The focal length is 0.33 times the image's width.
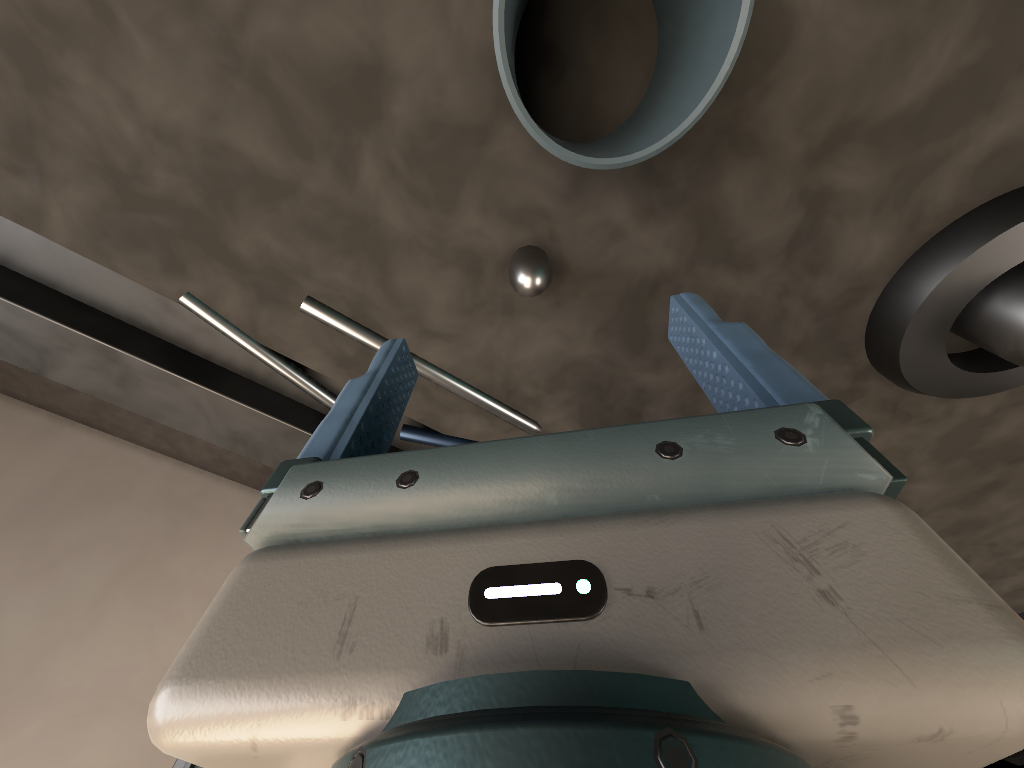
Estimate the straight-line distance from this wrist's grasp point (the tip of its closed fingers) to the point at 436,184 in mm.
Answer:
150

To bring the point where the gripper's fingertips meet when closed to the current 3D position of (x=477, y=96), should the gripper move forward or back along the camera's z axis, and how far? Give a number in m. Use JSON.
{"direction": "forward", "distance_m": 0.056}

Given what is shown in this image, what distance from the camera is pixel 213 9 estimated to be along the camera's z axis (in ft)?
0.656

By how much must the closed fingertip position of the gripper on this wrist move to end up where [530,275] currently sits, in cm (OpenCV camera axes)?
(0.2, -4.9, 7.7)

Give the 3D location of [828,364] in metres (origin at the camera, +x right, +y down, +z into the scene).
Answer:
(0.265, -0.016, 0.315)

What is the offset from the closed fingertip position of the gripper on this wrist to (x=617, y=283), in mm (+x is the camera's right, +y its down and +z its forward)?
(68, -55, 118)

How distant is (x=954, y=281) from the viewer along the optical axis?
0.246 meters

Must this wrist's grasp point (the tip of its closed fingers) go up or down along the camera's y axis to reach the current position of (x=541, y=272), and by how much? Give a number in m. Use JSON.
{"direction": "up", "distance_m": 0.052}

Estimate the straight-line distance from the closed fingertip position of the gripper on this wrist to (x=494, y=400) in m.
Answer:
0.185

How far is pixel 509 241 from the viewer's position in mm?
265

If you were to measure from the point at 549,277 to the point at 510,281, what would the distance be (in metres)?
0.026

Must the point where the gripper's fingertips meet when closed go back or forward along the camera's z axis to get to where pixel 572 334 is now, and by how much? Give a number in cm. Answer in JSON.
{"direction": "forward", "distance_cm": 14.3}

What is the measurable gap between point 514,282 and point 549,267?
26 millimetres

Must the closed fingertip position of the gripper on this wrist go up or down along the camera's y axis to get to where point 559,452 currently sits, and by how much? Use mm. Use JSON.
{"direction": "down", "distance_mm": 33}

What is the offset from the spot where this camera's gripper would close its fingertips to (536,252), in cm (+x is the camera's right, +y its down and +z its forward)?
(0.6, -6.8, 9.1)

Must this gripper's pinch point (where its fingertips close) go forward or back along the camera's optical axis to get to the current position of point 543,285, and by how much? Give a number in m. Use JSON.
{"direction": "forward", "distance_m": 0.082}

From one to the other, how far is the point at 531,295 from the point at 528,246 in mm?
41

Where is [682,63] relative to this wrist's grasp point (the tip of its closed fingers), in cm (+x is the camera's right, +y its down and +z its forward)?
(6.9, -12.8, 1.1)

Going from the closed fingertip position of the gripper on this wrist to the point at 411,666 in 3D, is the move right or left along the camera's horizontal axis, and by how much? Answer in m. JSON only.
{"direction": "left", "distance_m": 0.023}

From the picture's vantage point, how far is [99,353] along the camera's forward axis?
11.82 inches
